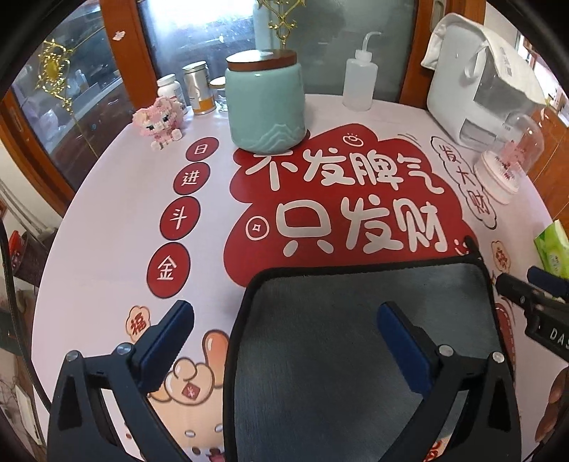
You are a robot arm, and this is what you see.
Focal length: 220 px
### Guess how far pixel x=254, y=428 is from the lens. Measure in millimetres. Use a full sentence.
The depth of pixel x=254, y=428 is 117 mm.

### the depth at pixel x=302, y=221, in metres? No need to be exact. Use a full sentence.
From where the picture was taken, pixel x=302, y=221 is about 0.23 m away.

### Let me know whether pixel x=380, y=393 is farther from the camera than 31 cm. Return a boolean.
false

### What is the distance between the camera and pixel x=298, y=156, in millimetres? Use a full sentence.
Pixel x=298, y=156 lies at roughly 288 mm from the camera.

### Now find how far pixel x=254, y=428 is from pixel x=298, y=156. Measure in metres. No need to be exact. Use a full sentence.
The actual distance between pixel x=298, y=156 and pixel x=254, y=428 is close to 0.31 m.

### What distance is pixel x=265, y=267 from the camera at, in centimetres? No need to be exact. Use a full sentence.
The camera is separated from pixel x=265, y=267 by 21 cm.

